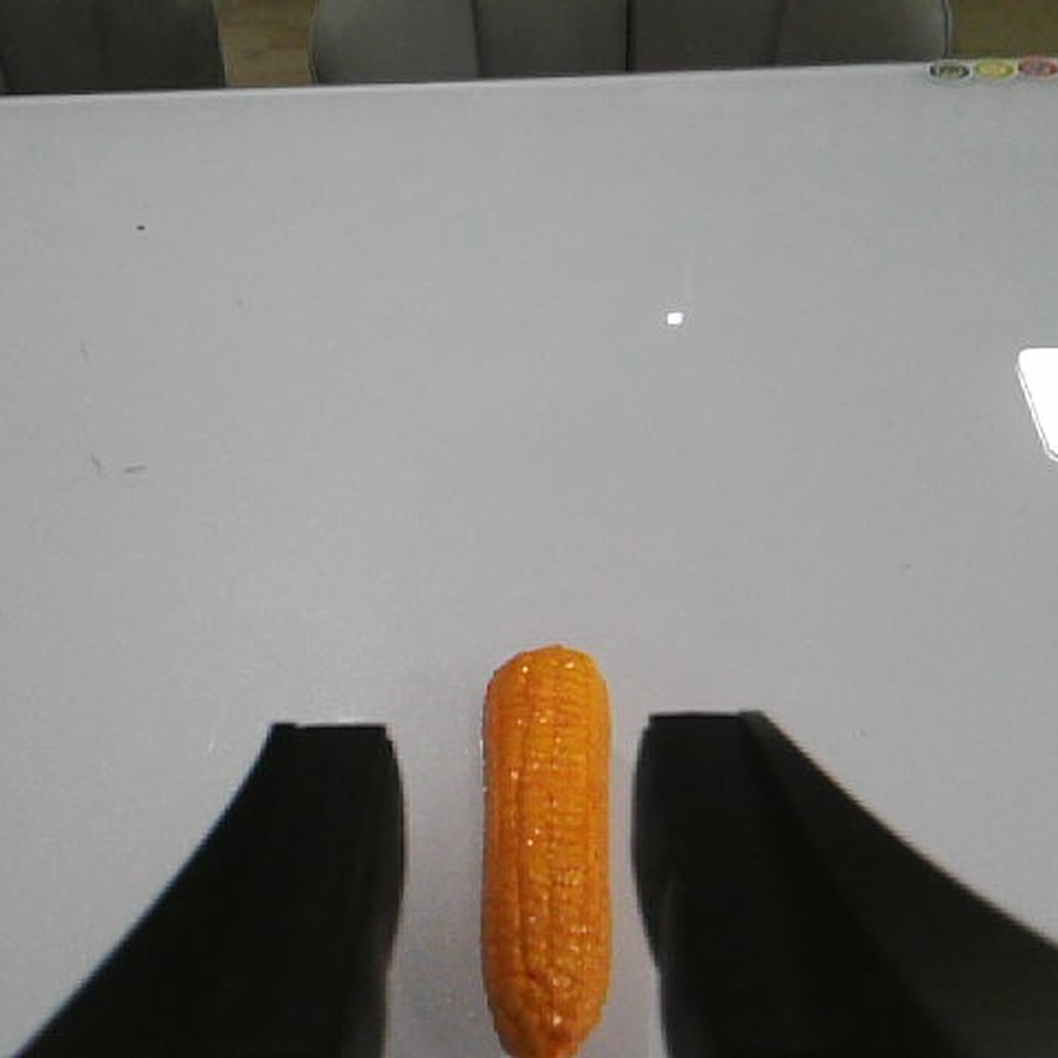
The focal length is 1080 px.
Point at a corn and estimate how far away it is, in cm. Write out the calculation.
Location: (547, 920)
Opposite edges: (486, 851), (607, 851)
Size in pixels = 607 - 486 = 121 px
Physical size ≈ 3.7 cm
Depth = focal length · physical size / size in pixels = 1080 · 3.7 / 121 = 33.0 cm
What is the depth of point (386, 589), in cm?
45.7
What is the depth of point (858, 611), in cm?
43.2
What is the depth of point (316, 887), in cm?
9.0
